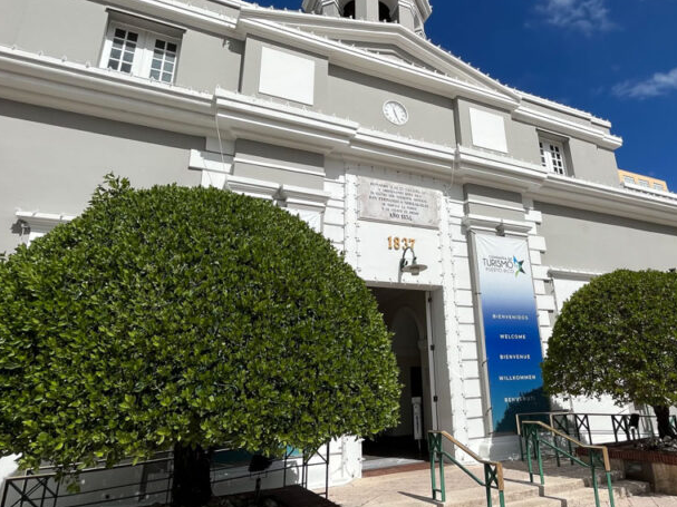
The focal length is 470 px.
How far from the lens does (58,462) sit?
3.81 metres

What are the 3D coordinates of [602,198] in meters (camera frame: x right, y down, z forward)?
(6.79, -1.39, 10.88)

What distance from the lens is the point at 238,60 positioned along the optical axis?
369 inches

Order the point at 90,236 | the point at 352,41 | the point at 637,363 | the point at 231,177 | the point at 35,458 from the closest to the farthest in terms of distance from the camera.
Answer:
the point at 35,458, the point at 90,236, the point at 637,363, the point at 231,177, the point at 352,41

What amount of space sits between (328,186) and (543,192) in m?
5.38

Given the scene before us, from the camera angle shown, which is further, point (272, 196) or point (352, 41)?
point (352, 41)

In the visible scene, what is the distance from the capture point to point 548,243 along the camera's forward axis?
10329 millimetres

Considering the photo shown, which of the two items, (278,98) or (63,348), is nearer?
(63,348)

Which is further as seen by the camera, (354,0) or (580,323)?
(354,0)

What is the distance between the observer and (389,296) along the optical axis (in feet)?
40.8

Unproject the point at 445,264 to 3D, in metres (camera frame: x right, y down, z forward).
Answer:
(2.17, 0.22, 9.06)

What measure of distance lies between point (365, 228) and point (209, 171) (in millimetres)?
2860

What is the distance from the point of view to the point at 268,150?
8582mm

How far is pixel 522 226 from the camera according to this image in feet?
32.0

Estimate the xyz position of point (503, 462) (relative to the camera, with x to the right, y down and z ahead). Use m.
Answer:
(2.95, 3.70, 8.02)

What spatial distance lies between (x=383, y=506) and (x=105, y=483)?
3514 mm

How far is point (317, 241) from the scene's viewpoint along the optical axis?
5.18 metres

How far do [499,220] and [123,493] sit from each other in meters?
7.73

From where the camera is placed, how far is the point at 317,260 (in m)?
4.86

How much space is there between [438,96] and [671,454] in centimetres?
843

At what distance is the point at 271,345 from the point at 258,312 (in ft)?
1.06

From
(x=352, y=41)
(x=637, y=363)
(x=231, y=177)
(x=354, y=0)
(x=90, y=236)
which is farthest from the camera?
(x=354, y=0)

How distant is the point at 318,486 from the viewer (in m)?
7.28
